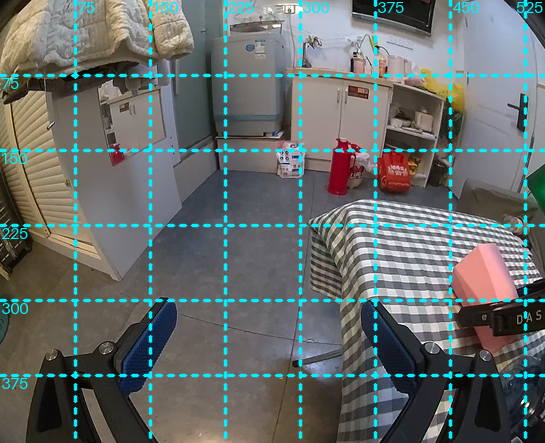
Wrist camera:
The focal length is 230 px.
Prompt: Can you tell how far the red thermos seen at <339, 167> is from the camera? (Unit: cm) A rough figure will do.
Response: 132

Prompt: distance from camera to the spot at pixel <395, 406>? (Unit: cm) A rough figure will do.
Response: 9

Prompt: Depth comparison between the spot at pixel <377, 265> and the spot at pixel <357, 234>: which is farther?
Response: spot at pixel <357, 234>

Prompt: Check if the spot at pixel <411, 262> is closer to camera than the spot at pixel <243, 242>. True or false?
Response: true

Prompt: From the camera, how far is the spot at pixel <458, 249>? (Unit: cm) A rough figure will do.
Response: 23

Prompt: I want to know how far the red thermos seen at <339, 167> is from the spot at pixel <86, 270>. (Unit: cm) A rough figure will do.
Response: 153

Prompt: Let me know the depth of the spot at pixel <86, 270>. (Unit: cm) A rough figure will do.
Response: 82

